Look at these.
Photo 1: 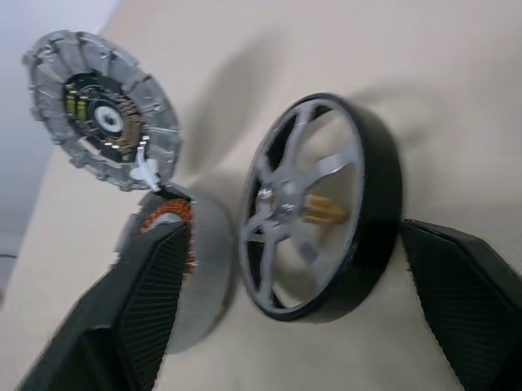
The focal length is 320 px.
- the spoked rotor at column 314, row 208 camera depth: 10.3 centimetres.
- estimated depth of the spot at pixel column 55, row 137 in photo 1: 19.2 centimetres.
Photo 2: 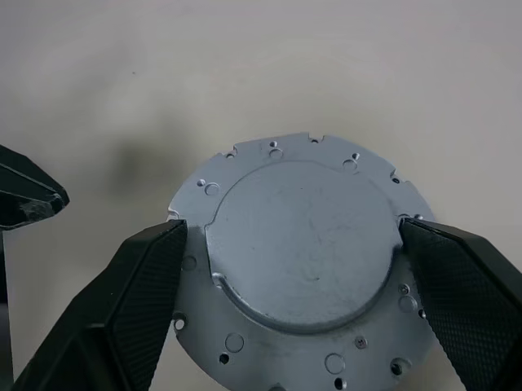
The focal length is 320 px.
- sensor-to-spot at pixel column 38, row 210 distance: 10.5 centimetres.
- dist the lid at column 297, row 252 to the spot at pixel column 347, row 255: 1.4 centimetres.
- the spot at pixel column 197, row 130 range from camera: 20.2 centimetres.
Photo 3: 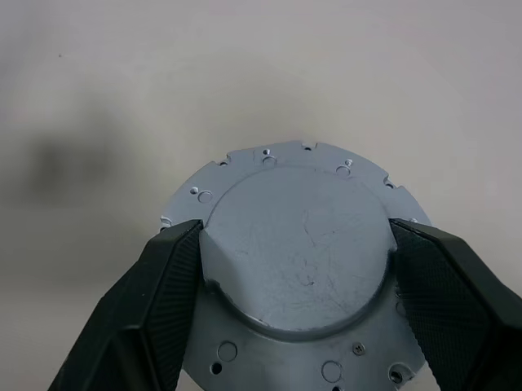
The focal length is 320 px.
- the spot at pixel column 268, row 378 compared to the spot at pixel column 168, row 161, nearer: The spot at pixel column 268, row 378.
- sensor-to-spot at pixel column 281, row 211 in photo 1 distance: 10.8 centimetres.
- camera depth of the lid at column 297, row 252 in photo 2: 9.1 centimetres.
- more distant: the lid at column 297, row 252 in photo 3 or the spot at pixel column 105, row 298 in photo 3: The lid at column 297, row 252 in photo 3.
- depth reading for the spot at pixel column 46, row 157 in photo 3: 15.9 centimetres.
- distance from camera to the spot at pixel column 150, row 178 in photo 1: 19.0 centimetres.
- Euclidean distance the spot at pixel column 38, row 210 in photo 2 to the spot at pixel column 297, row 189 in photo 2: 8.6 centimetres.
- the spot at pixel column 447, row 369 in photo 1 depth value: 8.0 centimetres.
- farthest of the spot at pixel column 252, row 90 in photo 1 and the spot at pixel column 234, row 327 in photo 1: The spot at pixel column 252, row 90 in photo 1.
